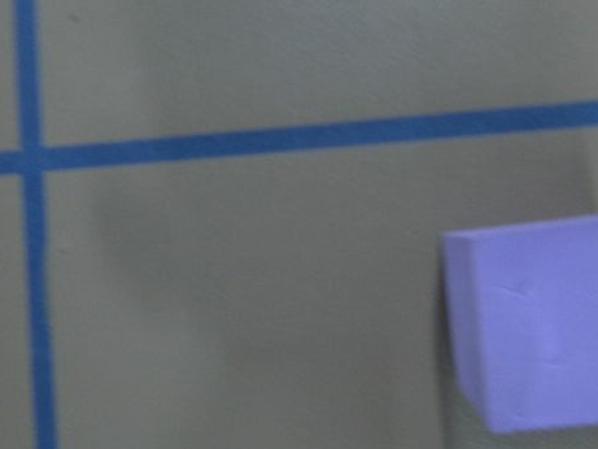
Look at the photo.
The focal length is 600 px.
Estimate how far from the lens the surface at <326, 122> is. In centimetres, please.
~23.9cm.

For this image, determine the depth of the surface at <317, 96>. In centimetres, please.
~24.0cm.

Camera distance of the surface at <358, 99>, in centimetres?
~23.8cm.

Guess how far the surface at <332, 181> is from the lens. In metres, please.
~0.239m.

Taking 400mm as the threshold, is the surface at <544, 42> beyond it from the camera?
No.

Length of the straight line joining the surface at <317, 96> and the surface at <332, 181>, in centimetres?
~3.4cm.

